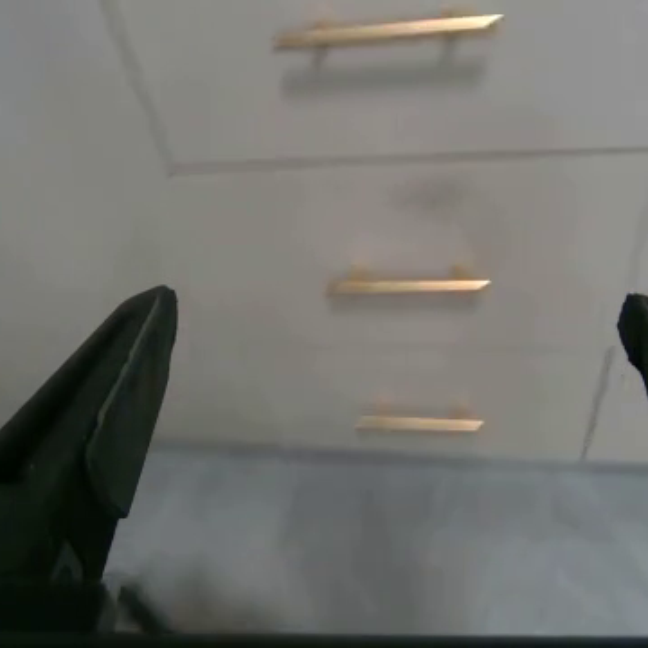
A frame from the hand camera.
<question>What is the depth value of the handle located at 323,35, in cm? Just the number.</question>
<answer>40.7</answer>
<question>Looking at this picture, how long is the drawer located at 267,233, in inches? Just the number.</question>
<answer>17.6</answer>
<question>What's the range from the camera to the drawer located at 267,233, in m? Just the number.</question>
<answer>0.551</answer>
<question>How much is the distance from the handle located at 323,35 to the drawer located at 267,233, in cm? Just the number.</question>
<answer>19.5</answer>
